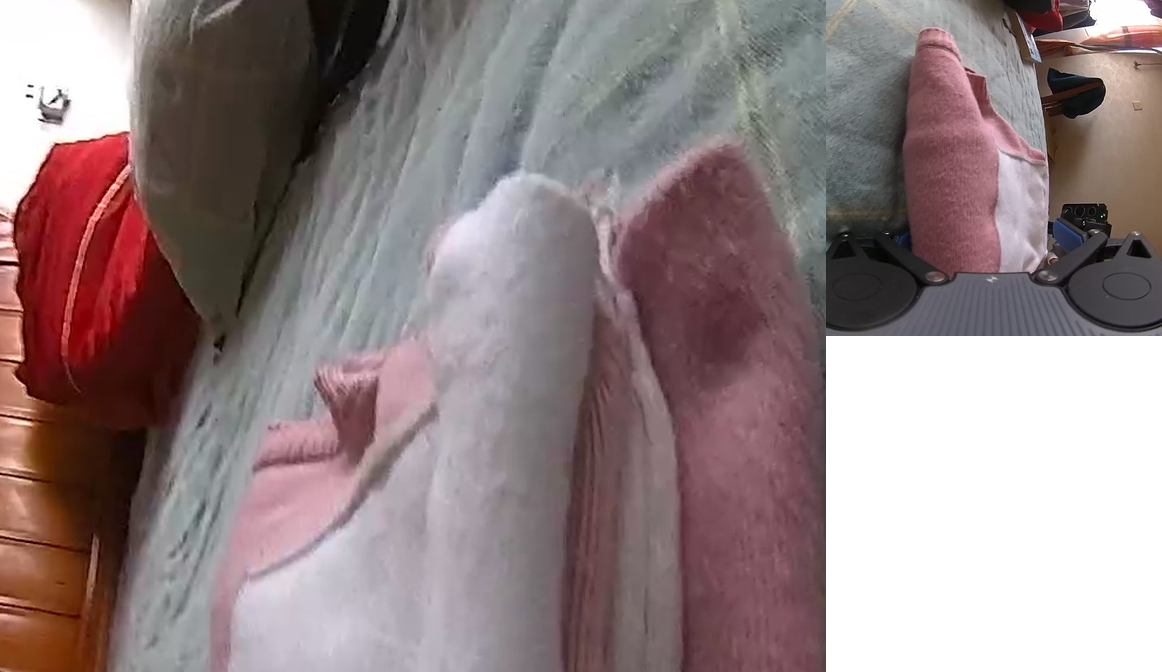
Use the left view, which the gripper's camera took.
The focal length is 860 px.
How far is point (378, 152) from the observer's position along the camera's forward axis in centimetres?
47.6

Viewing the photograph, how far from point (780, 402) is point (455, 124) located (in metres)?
0.24

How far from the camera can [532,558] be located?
4.33 inches

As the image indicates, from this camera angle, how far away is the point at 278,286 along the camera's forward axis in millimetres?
674

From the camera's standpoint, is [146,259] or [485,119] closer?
[485,119]

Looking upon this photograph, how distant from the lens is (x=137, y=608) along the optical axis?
3.495ft

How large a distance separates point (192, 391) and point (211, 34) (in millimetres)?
475

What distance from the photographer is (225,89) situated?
2.392 feet

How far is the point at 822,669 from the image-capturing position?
105 mm

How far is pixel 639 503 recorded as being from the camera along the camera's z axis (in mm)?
124

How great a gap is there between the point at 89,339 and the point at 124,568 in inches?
17.65

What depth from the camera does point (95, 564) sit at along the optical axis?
1.48 m

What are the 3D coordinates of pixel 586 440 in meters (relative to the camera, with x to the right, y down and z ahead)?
(0.025, 0.015, 0.124)

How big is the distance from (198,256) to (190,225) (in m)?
0.03

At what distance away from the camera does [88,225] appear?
1333 mm

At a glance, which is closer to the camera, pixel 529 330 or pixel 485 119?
pixel 529 330

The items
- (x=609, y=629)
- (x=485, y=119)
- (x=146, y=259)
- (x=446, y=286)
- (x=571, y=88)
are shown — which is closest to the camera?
(x=609, y=629)

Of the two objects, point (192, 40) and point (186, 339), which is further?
point (186, 339)

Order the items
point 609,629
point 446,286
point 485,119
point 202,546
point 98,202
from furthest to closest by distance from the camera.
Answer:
point 98,202 > point 202,546 > point 485,119 > point 446,286 > point 609,629

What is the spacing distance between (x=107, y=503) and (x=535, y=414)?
1.57m

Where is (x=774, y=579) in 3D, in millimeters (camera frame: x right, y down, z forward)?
(51, 33, 113)

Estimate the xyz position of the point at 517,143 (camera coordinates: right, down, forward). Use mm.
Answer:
(33, -62, 275)

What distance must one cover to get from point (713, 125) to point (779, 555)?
0.10 m
